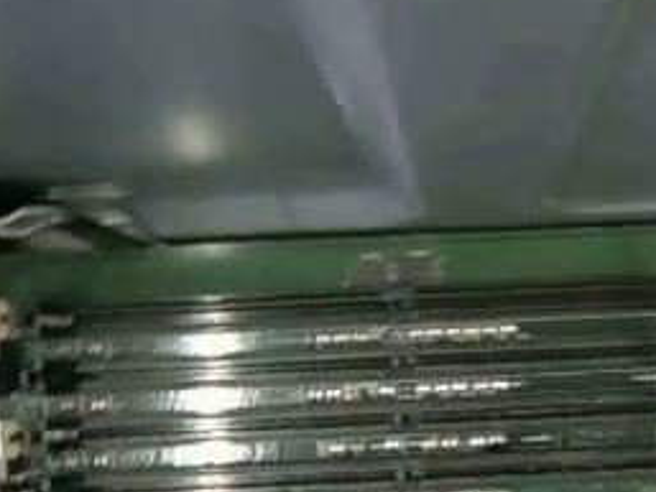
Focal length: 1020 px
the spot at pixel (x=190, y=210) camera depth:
188 millimeters
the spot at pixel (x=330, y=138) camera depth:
135 millimeters
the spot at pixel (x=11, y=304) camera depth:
183 millimeters
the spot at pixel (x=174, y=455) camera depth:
189 millimeters
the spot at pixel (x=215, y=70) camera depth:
107 millimeters
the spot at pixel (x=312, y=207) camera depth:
184 millimeters
